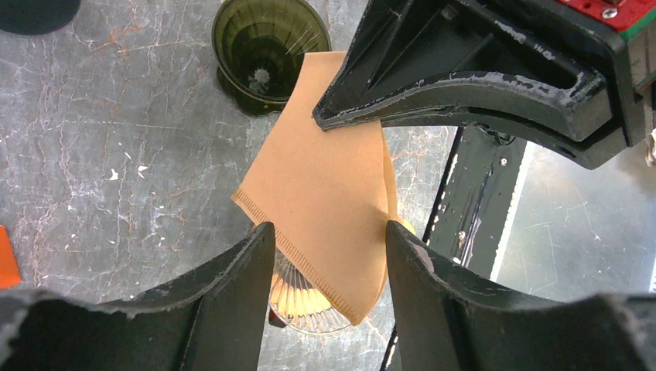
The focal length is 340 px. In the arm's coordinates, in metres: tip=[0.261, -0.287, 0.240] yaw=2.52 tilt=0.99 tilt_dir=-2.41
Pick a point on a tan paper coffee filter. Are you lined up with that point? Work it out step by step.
Tan paper coffee filter: pixel (317, 188)
Spot straight below the gripper: (317, 226)
Error right in the image ≈ 0.001 m
Error up in the image ≈ 0.019 m
Image right, in the arm's axes = (cos(yaw), sin(yaw)) = (cos(2.52), sin(2.52)) = (-0.813, 0.582)
Image up, in the arm's axes = (-sin(yaw), cos(yaw)) = (-0.582, -0.813)
Move = error right × image right + error up × image up = 0.001 × (-0.813, 0.582) + 0.019 × (-0.582, -0.813) = (-0.012, -0.015) m
New position = tip + move = (0.261, -0.287) + (-0.012, -0.015) = (0.249, -0.302) m
Length of the move = √((-0.012)² + (-0.015)²) = 0.019 m
Lined up (within 0.02 m)? 0.019 < 0.02, so yes
